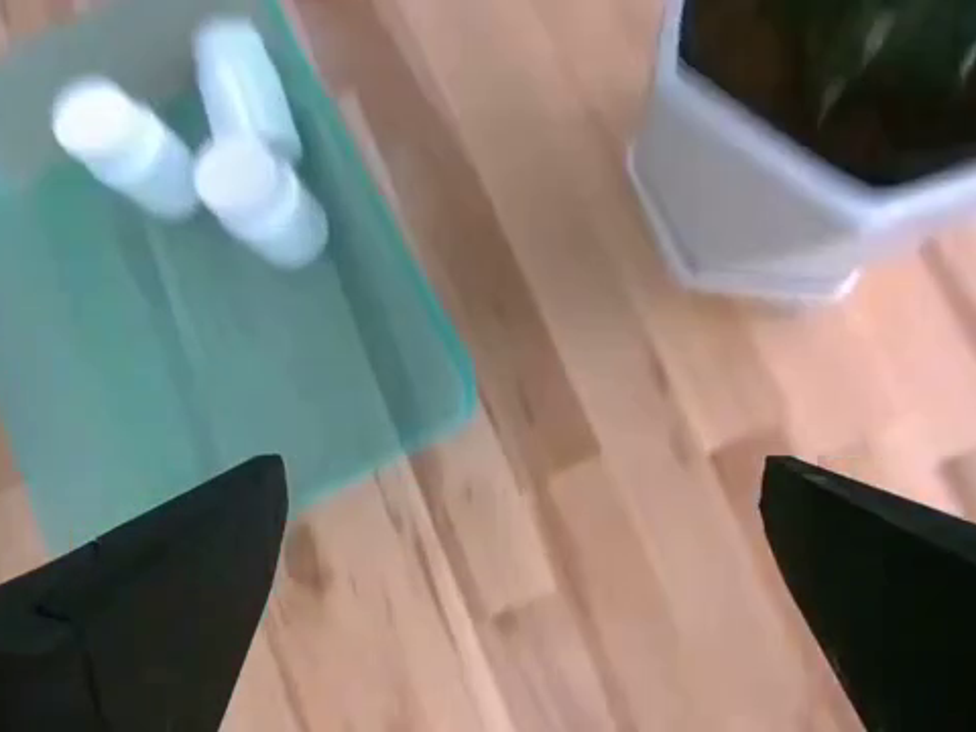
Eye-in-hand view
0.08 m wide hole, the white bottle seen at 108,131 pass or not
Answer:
yes
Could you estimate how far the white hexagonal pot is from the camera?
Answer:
About 0.217 m from the camera.
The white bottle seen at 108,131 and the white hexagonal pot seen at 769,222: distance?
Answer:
Around 0.275 m, point to point.
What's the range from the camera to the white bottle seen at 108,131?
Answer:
It's about 0.290 m away.
